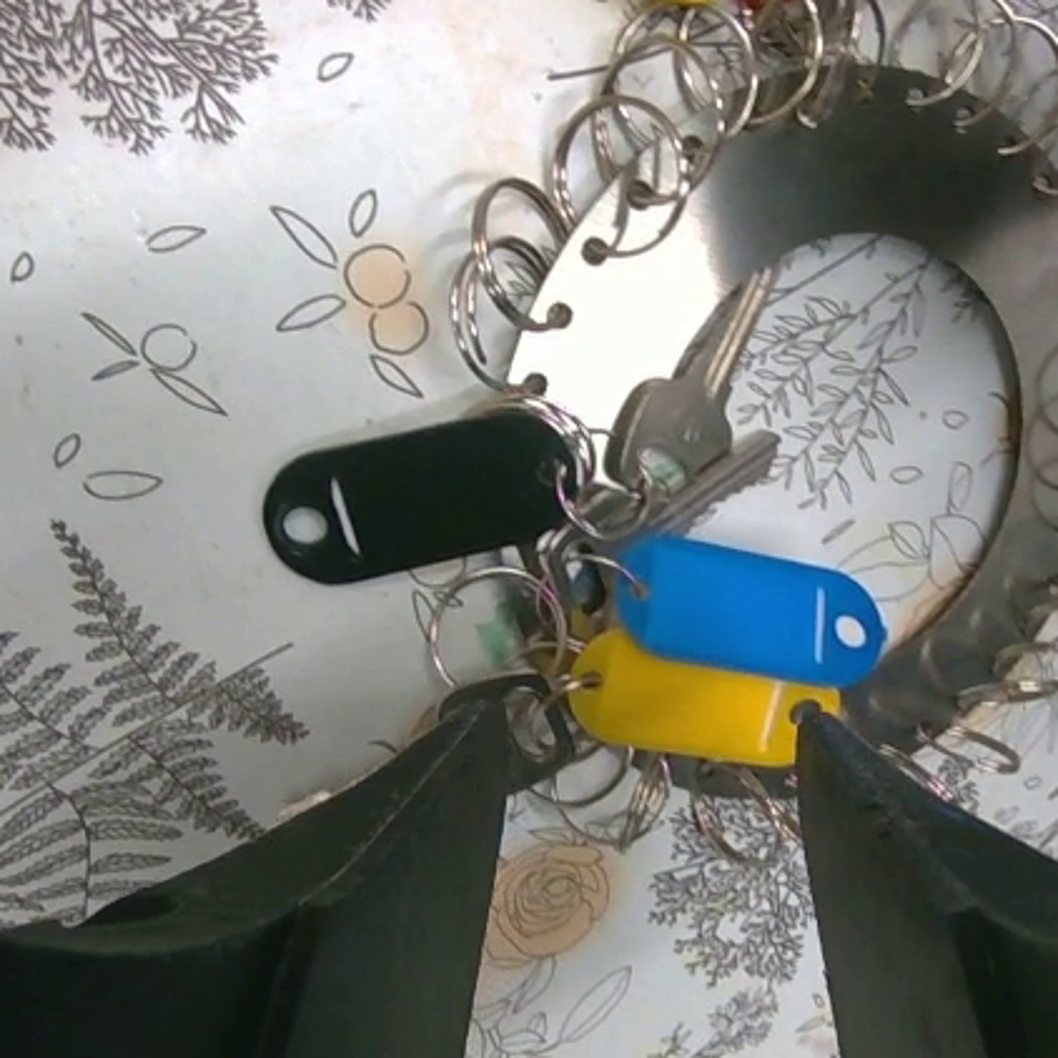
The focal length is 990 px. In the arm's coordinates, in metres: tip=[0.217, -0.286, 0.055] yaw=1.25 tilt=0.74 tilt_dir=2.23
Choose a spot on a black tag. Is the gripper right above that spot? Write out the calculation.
Black tag: pixel (452, 490)
Going straight down, the gripper lands at: (578, 674)
Gap right in the image ≈ -0.021 m
Gap up in the image ≈ 0.034 m
Image right, in the arm's axes = (cos(yaw), sin(yaw)) = (cos(1.25), sin(1.25)) = (0.315, 0.949)
Image up, in the arm's axes = (-sin(yaw), cos(yaw)) = (-0.949, 0.315)
Move = gap right × image right + gap up × image up = -0.021 × (0.315, 0.949) + 0.034 × (-0.949, 0.315) = (-0.039, -0.009) m
Goal = tip + move = (0.217, -0.286) + (-0.039, -0.009) = (0.178, -0.295) m
Distance to move = √((-0.039)² + (-0.009)²) = 0.040 m
Lined up (within 0.02 m)? 0.040 ≥ 0.02, so no
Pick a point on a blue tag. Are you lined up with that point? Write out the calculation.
Blue tag: pixel (703, 602)
Going straight down, the gripper lands at: (578, 674)
Gap right in the image ≈ 0.019 m
Gap up in the image ≈ 0.014 m
Image right, in the arm's axes = (cos(yaw), sin(yaw)) = (cos(1.25), sin(1.25)) = (0.315, 0.949)
Image up, in the arm's axes = (-sin(yaw), cos(yaw)) = (-0.949, 0.315)
Move = gap right × image right + gap up × image up = 0.019 × (0.315, 0.949) + 0.014 × (-0.949, 0.315) = (-0.007, 0.022) m
Goal = tip + move = (0.217, -0.286) + (-0.007, 0.022) = (0.210, -0.264) m
Distance to move = √((-0.007)² + 0.022²) = 0.023 m
Lined up (within 0.02 m)? 0.023 ≥ 0.02, so no
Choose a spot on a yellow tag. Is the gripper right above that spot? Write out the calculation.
Yellow tag: pixel (653, 703)
Going straight down, the gripper lands at: (578, 674)
Gap right in the image ≈ 0.011 m
Gap up in the image ≈ -0.004 m
Image right, in the arm's axes = (cos(yaw), sin(yaw)) = (cos(1.25), sin(1.25)) = (0.315, 0.949)
Image up, in the arm's axes = (-sin(yaw), cos(yaw)) = (-0.949, 0.315)
Move = gap right × image right + gap up × image up = 0.011 × (0.315, 0.949) + (-0.004) × (-0.949, 0.315) = (0.007, 0.009) m
Goal = tip + move = (0.217, -0.286) + (0.007, 0.009) = (0.224, -0.277) m
Distance to move = √(0.007² + 0.009²) = 0.011 m
Lined up (within 0.02 m)? 0.011 < 0.02, so yes
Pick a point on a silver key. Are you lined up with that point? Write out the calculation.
Silver key: pixel (673, 414)
Going straight down, the gripper lands at: (578, 674)
Gap right in the image ≈ 0.019 m
Gap up in the image ≈ 0.044 m
Image right, in the arm's axes = (cos(yaw), sin(yaw)) = (cos(1.25), sin(1.25)) = (0.315, 0.949)
Image up, in the arm's axes = (-sin(yaw), cos(yaw)) = (-0.949, 0.315)
Move = gap right × image right + gap up × image up = 0.019 × (0.315, 0.949) + 0.044 × (-0.949, 0.315) = (-0.036, 0.032) m
Goal = tip + move = (0.217, -0.286) + (-0.036, 0.032) = (0.181, -0.254) m
Distance to move = √((-0.036)² + 0.032²) = 0.048 m
Lined up (within 0.02 m)? 0.048 ≥ 0.02, so no
